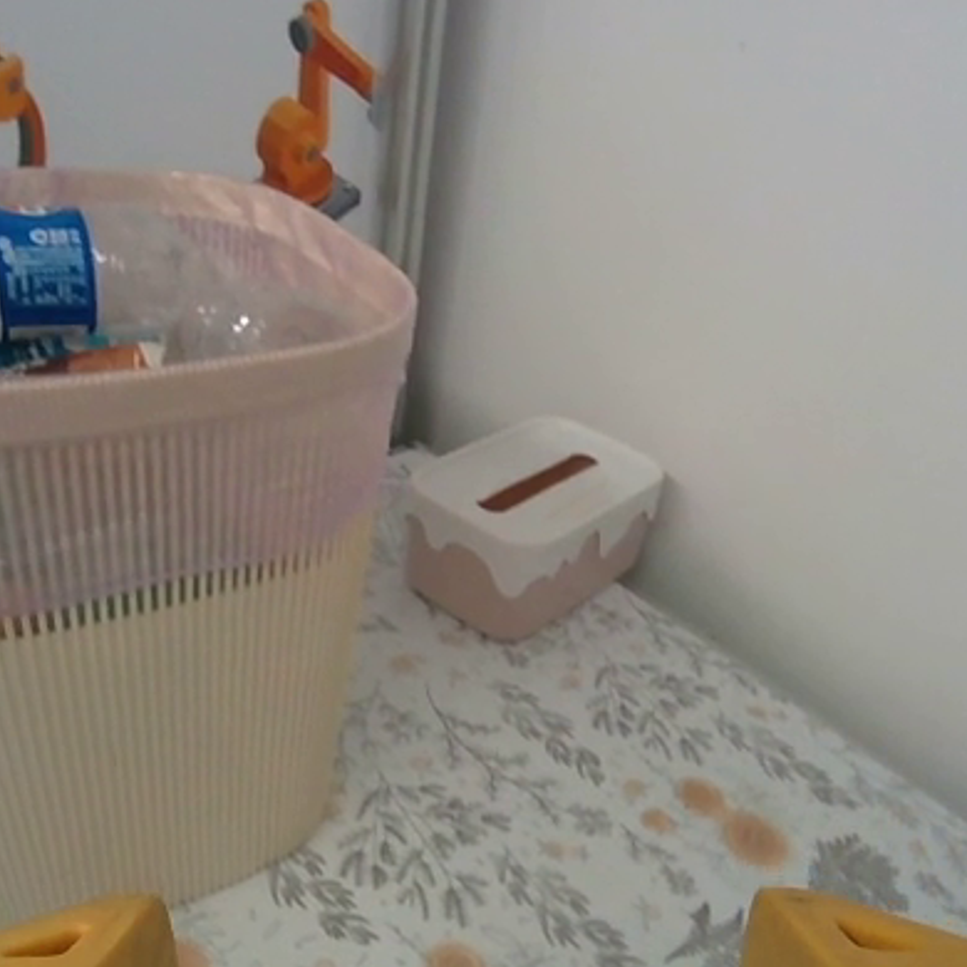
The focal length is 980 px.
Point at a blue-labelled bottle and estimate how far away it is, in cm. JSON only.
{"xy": [6, 261], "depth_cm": 41.6}
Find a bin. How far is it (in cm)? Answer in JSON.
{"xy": [80, 640], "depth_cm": 35.6}
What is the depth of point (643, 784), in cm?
60.5
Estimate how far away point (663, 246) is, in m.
0.719
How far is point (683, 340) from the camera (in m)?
0.729
